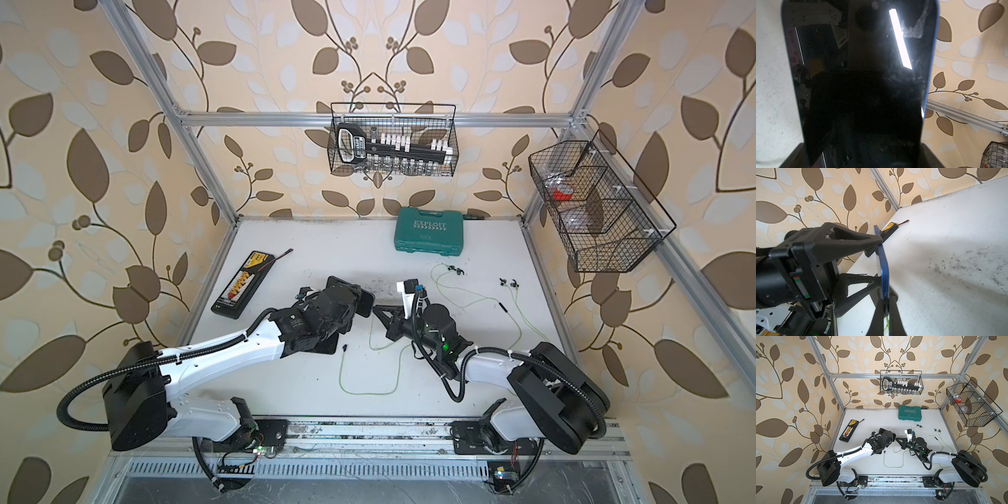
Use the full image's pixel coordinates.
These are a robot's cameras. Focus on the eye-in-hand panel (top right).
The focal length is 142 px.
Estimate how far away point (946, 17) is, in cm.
47.2
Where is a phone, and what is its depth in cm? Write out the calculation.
Position in the image: (858, 67)
Opposite edges: (794, 91), (926, 91)
Apparent size = 926 - 794 = 132 px
Real size ≈ 7.4 cm
Depth = focal length × real size / apparent size = 142 × 7.4 / 132 = 8.0 cm
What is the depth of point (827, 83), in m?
0.078
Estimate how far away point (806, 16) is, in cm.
6.7
